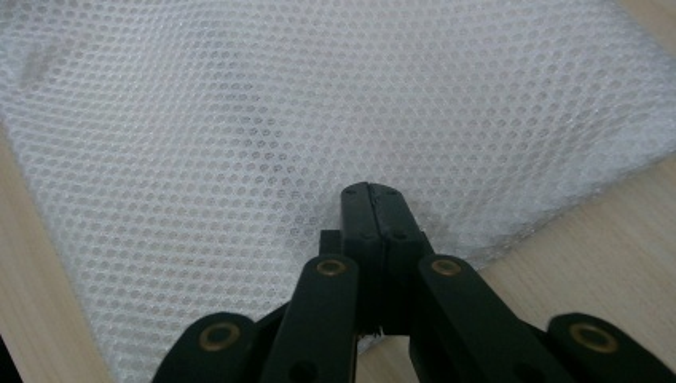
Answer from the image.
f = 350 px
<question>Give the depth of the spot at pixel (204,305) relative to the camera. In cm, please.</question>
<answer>I'd estimate 9.8cm.</answer>
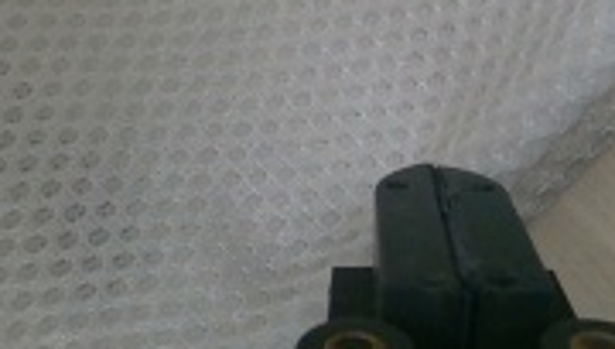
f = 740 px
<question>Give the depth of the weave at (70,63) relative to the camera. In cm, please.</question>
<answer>I'd estimate 10.8cm.</answer>
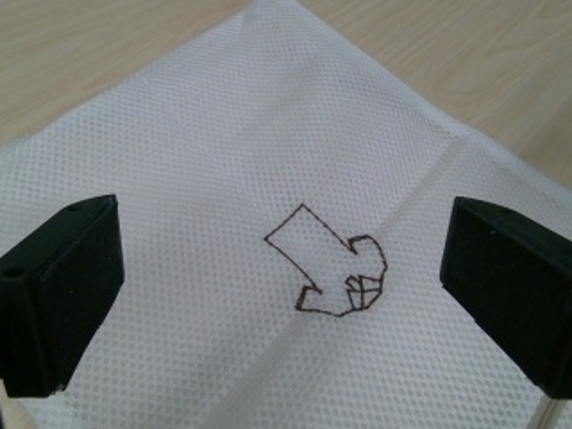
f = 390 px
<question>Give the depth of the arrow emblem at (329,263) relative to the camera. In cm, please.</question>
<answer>I'd estimate 21.8cm.</answer>
